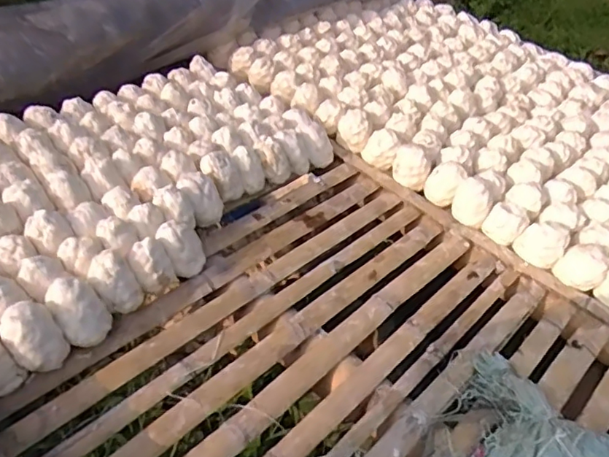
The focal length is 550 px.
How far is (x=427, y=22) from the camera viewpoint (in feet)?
5.780

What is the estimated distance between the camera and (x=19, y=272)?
0.768 meters

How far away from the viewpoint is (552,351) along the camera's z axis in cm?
96.3

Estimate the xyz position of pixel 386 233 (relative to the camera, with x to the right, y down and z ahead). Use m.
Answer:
(0.164, 0.011, 1.113)

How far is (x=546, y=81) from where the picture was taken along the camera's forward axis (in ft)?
5.210

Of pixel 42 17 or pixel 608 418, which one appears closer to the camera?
pixel 608 418

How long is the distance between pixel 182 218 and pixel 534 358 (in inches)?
25.09

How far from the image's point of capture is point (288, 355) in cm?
84.2

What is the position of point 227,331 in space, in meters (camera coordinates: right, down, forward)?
(-0.120, 0.161, 0.855)

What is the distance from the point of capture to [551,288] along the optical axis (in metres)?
1.072

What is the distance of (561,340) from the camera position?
0.988 metres

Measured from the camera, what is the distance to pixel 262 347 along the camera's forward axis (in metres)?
0.836

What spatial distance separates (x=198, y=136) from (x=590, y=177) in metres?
0.865

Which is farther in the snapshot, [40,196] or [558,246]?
[558,246]

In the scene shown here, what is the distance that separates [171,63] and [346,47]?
1.646 feet

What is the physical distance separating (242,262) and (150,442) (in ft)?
1.148

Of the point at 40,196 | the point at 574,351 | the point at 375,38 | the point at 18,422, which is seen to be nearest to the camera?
the point at 18,422

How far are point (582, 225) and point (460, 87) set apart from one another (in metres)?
0.500

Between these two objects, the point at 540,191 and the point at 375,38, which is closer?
the point at 540,191

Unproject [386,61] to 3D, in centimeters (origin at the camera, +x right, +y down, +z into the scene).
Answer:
(22.3, -45.3, 150.0)

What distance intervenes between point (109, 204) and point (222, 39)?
657 mm

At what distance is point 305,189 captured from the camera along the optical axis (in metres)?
1.166

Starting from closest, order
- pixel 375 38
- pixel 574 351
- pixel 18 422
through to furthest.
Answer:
1. pixel 18 422
2. pixel 574 351
3. pixel 375 38
